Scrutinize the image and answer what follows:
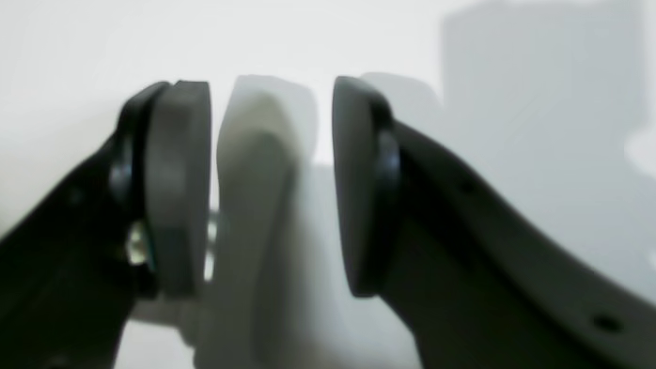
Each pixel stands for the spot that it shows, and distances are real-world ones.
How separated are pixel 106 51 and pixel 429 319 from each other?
122 mm

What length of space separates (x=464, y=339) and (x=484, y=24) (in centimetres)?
8.5

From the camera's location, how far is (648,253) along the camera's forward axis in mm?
127

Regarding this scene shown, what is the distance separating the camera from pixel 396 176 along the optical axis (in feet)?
0.28

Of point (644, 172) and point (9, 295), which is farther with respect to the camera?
point (644, 172)

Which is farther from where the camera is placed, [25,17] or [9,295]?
[25,17]

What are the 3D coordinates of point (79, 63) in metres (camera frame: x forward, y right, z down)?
(0.151, -0.078, -0.038)

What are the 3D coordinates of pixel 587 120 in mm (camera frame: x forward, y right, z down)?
(129, 60, -16)

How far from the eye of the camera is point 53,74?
152mm

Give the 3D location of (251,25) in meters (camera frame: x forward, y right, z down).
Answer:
(0.143, -0.022, -0.046)

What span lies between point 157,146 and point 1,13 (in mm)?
120

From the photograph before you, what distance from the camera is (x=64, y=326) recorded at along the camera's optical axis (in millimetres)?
67

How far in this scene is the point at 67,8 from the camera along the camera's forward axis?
15.2cm

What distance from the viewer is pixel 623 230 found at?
0.420 feet

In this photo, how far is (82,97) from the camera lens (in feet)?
0.49

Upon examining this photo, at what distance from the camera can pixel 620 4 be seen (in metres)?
0.13

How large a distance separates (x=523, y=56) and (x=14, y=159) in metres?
0.15

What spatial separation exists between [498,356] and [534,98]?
8.0cm

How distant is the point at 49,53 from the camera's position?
0.15 metres

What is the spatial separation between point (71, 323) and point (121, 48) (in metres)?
0.10
